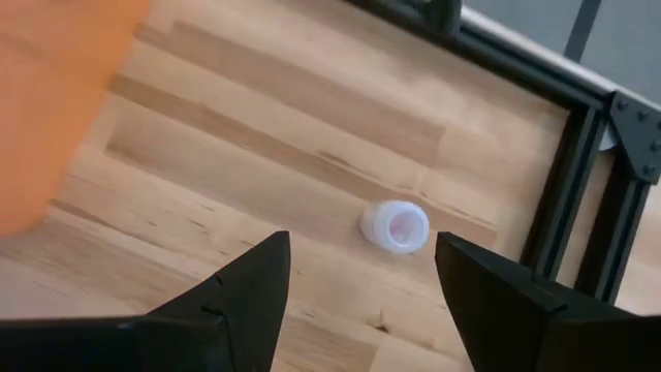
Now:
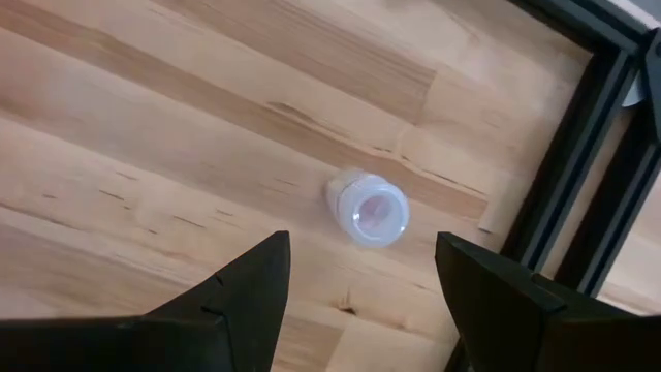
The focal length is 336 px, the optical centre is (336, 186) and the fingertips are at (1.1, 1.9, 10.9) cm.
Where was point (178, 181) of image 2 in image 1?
[246, 212]
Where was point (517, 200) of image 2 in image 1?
[523, 231]
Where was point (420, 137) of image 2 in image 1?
[435, 178]
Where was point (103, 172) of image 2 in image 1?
[191, 204]
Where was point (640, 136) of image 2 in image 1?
[620, 174]
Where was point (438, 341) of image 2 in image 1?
[462, 362]
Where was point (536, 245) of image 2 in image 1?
[544, 268]
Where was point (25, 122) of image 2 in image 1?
[143, 168]
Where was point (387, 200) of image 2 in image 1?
[412, 217]
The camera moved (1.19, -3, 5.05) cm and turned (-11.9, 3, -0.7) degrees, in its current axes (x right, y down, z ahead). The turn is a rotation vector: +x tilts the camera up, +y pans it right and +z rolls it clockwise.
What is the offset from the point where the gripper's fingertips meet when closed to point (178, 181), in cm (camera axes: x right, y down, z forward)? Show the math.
Same point in image 1: (246, 212)
Lens distortion: small
With the camera's turn undone = (246, 212) rotated by (11.9, -3, 0.7) degrees = (226, 141)
Parallax in x = 226 - 178 = 48 px
Pixels from centre = 226 - 336 = -110 px
Depth = (focal length · move right - pixels from centre · move ahead) / parallax = (336 · 1.19 - (-110) · 5.05) / 48 = (399.84 - (-555.5)) / 48 = 955.34 / 48 = 19.9 cm
Right of the camera = (x - centre x) · depth / focal length = (178 - 336) · 19.9 / 336 = -9.4 cm
Down from the camera = (y - centre y) · depth / focal length = (181 - 186) · 19.9 / 336 = -0.3 cm
From the fingertips = (right, down, depth) - fingertips = (-9.4, -0.3, 19.9) - (1.1, 1.9, 10.9) = (-10.5, -2.2, 9.0) cm
If I closed now, would that point be between the fingertips? no
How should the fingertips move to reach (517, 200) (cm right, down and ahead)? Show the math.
Same point in image 1: (523, 231)
Lens distortion: small
With the camera's turn undone = (523, 231) rotated by (11.9, -3, 0.7) degrees = (499, 163)
Parallax in y = 163 - 200 = -37 px
Pixels from centre = 163 - 186 = -23 px
Depth = (focal length · move down - pixels from centre · move ahead) / parallax = (336 · (-3) - (-23) · 5.05) / (-37) = (-1008 - (-116.15)) / (-37) = -891.85 / (-37) = 24.1 cm
Right of the camera ≈ 13.1 cm
Down from the camera ≈ 1.0 cm
From the fingertips = (right, down, depth) - fingertips = (13.1, 1.0, 24.1) - (1.1, 1.9, 10.9) = (12.0, -0.9, 13.2) cm
If I closed now, would that point be between the fingertips? no
